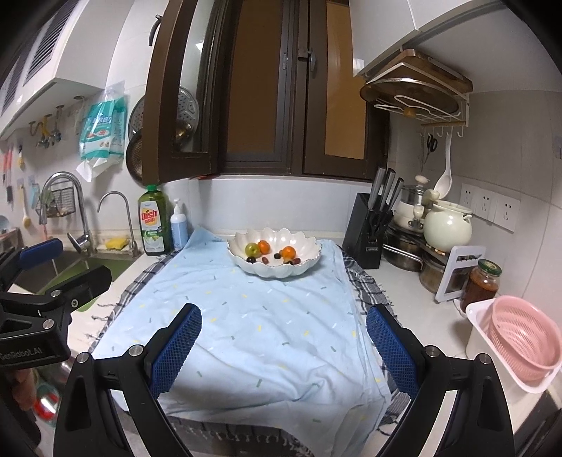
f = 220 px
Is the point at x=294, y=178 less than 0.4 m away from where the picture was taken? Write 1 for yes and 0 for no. 0
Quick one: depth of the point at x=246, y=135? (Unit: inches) It's 31.5 in away.
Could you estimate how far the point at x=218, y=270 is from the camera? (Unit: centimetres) Somewhere near 60.4 cm.
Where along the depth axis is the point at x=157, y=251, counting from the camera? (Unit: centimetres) 66.6 cm from the camera.
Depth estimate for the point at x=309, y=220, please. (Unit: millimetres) Its depth is about 792 mm.
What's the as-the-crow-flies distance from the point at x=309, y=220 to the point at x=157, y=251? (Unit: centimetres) 56.2 cm
